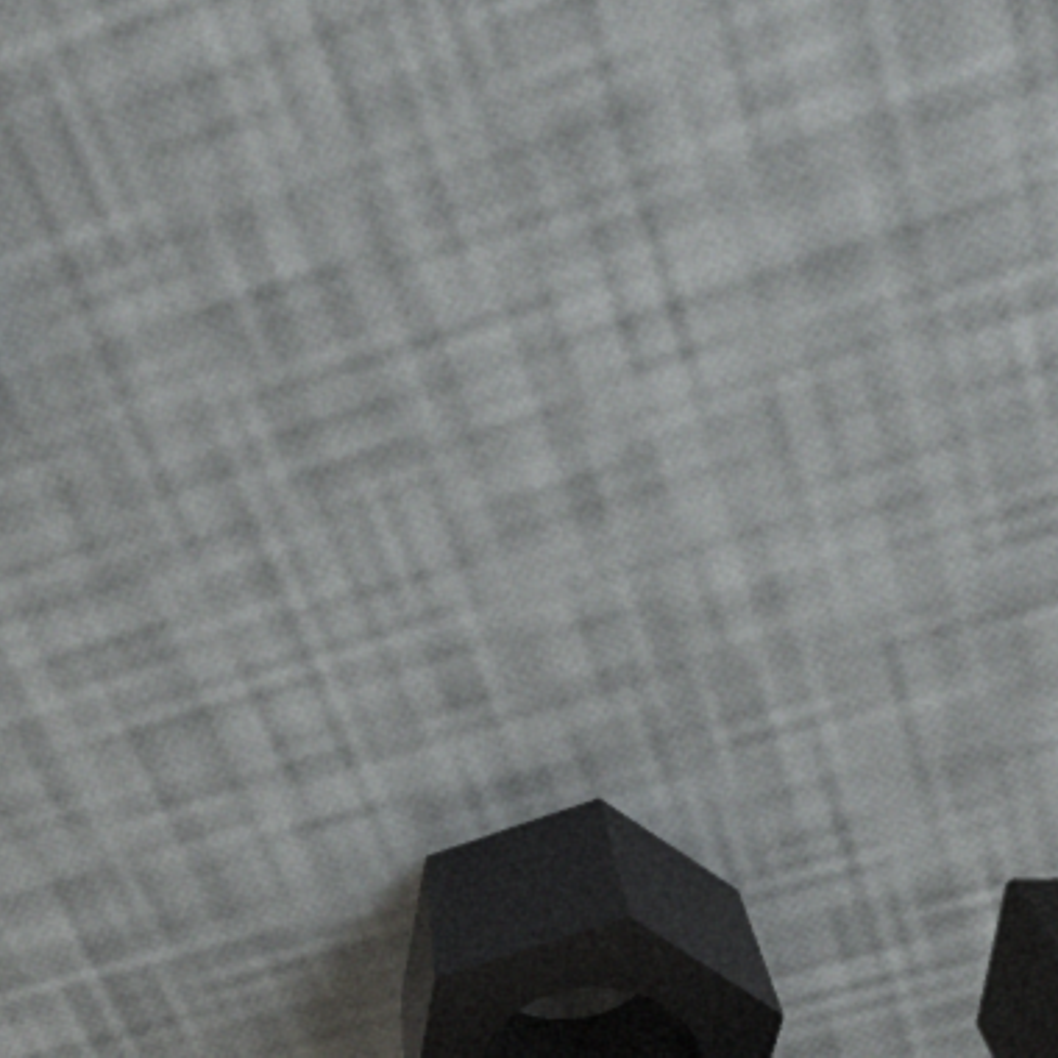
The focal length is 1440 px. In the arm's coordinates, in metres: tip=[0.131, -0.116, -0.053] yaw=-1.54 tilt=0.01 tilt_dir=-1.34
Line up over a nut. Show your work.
Nut: pixel (583, 931)
Where the gripper would land: (357, 619)
Offset right in the image ~ 0.020 m
Offset up in the image ~ -0.022 m
Image right, in the arm's axes = (cos(yaw), sin(yaw)) = (cos(-1.54), sin(-1.54)) = (0.031, -1.000)
Image up, in the arm's axes = (-sin(yaw), cos(yaw)) = (1.000, 0.031)
Move = offset right * image right + offset up * image up = 0.020 * (0.031, -1.000) + (-0.022) * (1.000, 0.031) = (-0.021, -0.021) m
Target = tip + move = (0.131, -0.116) + (-0.021, -0.021) = (0.110, -0.137) m
Length of the move = sqrt((-0.021)**2 + (-0.021)**2) = 0.030 m
Lined up before moving (within 0.02 m)? 0.030 >= 0.02, so no
